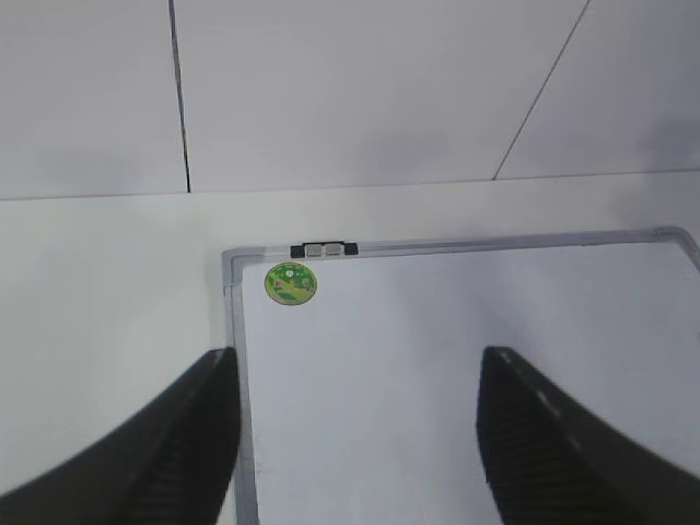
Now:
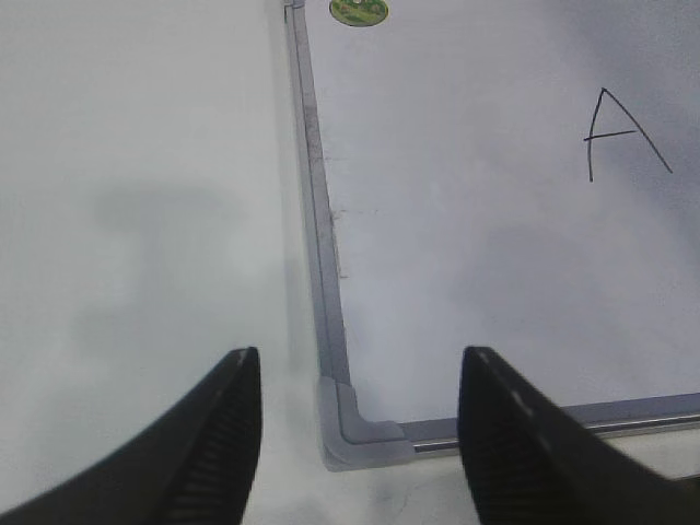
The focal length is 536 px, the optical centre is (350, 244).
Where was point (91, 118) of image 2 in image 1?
[32, 436]
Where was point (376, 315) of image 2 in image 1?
out of view
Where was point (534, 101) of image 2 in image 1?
[442, 389]
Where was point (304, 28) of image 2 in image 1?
[240, 309]
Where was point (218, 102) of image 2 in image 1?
hidden
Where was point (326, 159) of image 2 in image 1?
[258, 474]
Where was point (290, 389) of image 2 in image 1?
out of view
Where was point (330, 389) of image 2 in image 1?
out of view
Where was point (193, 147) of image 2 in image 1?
hidden
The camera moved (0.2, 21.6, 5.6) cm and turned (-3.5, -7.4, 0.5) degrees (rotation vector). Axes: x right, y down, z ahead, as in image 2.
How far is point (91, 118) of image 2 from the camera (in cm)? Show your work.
Same point in image 1: (32, 436)
Lens distortion: small
Corrected for the turn = (32, 436) rotated by (3.5, 7.4, -0.5) degrees = (126, 391)
Disparity in y = 391 - 118 = 273 px
Pixels from centre = 391 - 244 = 147 px
Depth = (focal length · move down - pixels from centre · move ahead) / disparity = (536 · 21.6 - 147 · 5.6) / 273 = (11577.6 - 823.2) / 273 = 10754.4 / 273 = 39.4 cm
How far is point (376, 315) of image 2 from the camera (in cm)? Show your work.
Same point in image 1: out of view, so can't triangulate
Depth by eye ≈ 31.9 cm
